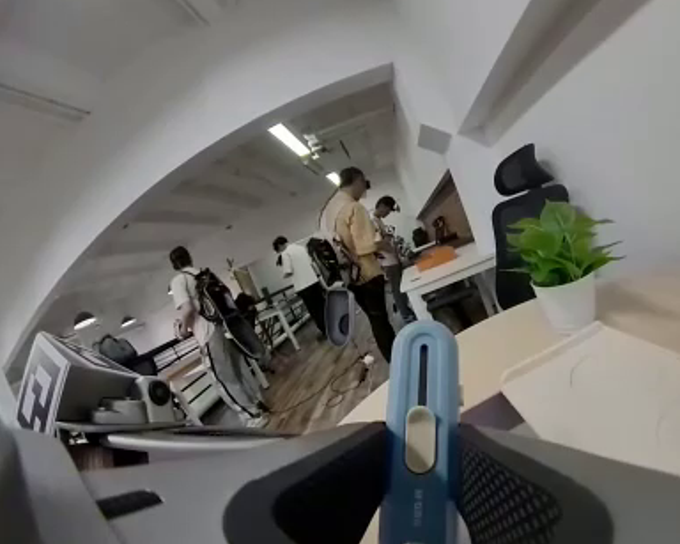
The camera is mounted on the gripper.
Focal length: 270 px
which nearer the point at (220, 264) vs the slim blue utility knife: the slim blue utility knife
